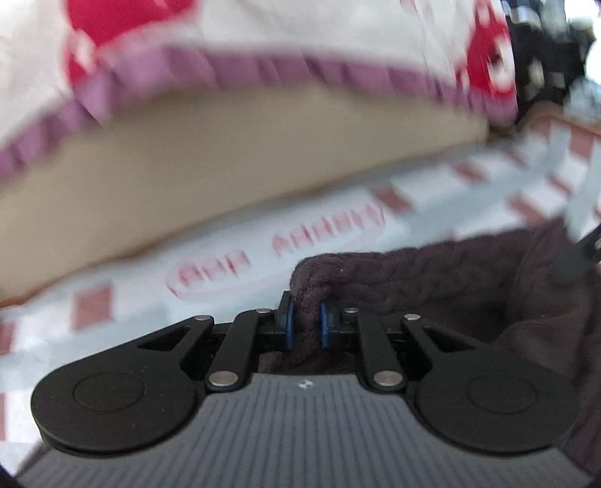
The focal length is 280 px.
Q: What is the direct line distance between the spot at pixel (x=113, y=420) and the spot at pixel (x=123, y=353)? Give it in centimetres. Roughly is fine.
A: approx. 3 centimetres
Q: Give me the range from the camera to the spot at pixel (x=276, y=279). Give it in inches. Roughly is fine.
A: approx. 12 inches
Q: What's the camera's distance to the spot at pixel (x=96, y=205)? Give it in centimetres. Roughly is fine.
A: approx. 30 centimetres
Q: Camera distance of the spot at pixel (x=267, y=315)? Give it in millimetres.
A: approx. 104 millimetres
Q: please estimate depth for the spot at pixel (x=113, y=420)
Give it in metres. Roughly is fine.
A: approx. 0.04 metres
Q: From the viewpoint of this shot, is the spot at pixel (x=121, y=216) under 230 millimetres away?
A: no
